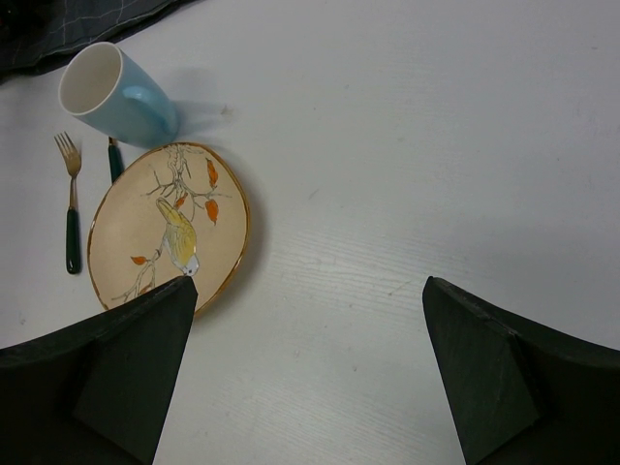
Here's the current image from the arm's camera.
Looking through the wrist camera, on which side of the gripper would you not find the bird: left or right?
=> right
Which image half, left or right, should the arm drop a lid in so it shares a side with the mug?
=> left
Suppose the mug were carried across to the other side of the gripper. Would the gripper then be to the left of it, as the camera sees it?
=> yes
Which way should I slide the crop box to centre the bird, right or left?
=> left
